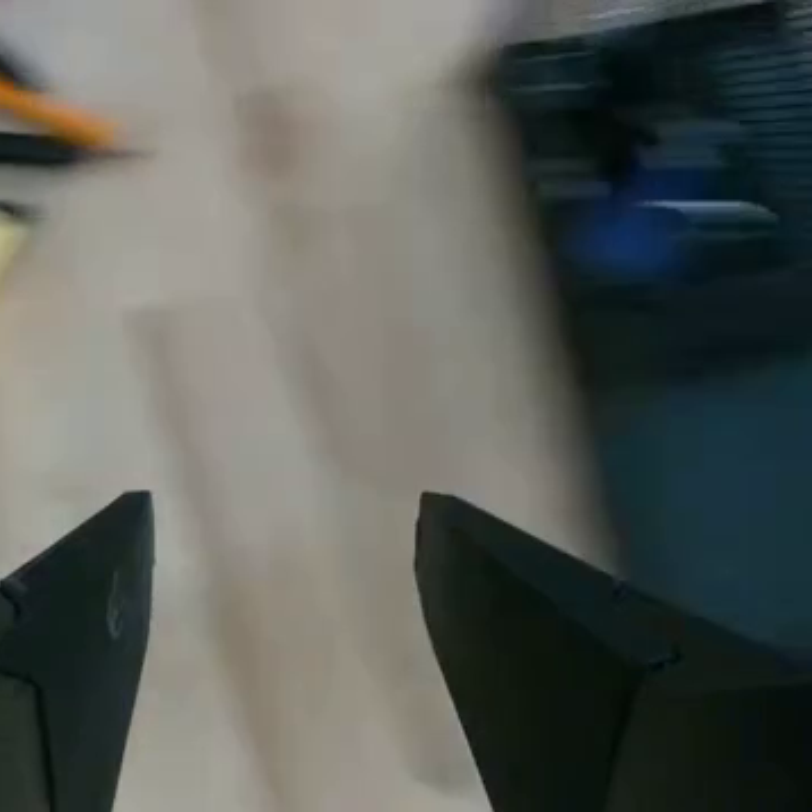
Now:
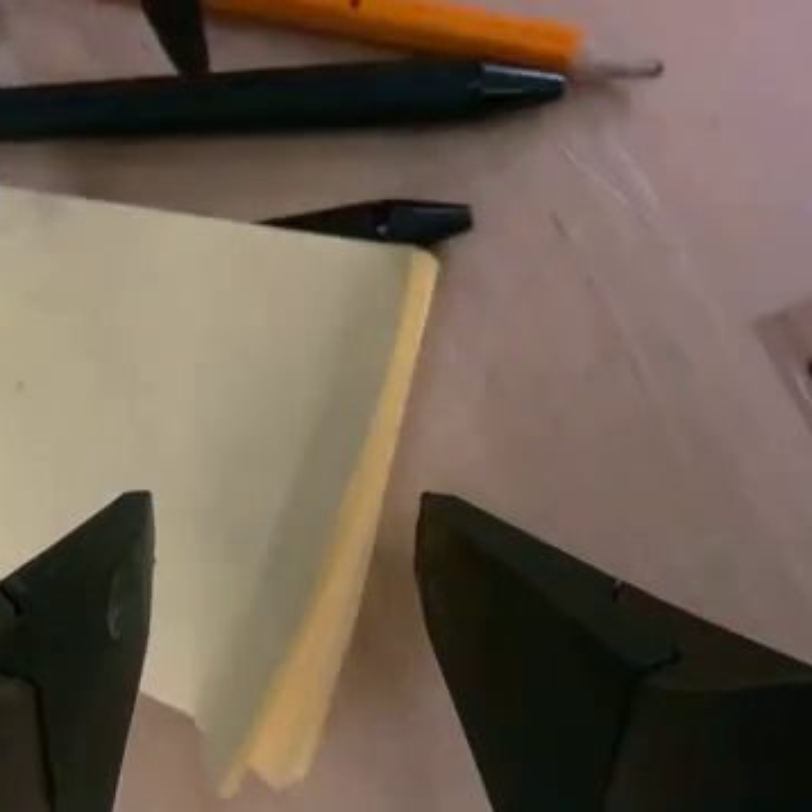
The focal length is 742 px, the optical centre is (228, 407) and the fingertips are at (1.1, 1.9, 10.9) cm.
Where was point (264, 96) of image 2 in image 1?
out of view
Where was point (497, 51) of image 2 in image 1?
[77, 139]
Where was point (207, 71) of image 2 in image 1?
out of view
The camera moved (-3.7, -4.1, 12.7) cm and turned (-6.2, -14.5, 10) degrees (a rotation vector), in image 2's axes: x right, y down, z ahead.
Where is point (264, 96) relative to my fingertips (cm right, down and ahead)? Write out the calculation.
Same point in image 1: out of view, so can't triangulate
Depth: about 11.9 cm
Right of the camera = (x - centre x) * depth / focal length = (264 - 228) * 11.9 / 742 = 0.6 cm
Down from the camera = (y - centre y) * depth / focal length = (96 - 407) * 11.9 / 742 = -5.0 cm
From the fingertips = (right, down, depth) - fingertips = (0.6, -5.0, 11.9) - (1.1, 1.9, 10.9) = (-0.5, -6.9, 1.0) cm
Between the fingers? no
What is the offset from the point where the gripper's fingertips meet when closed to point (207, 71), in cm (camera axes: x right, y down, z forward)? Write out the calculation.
Same point in image 1: out of view, so can't triangulate
Depth: about 12.4 cm
Right of the camera = (x - centre x) * depth / focal length = (207 - 228) * 12.4 / 742 = -0.4 cm
Down from the camera = (y - centre y) * depth / focal length = (71 - 407) * 12.4 / 742 = -5.6 cm
From the fingertips = (right, down, depth) - fingertips = (-0.4, -5.6, 12.4) - (1.1, 1.9, 10.9) = (-1.5, -7.5, 1.5) cm
Between the fingers? no
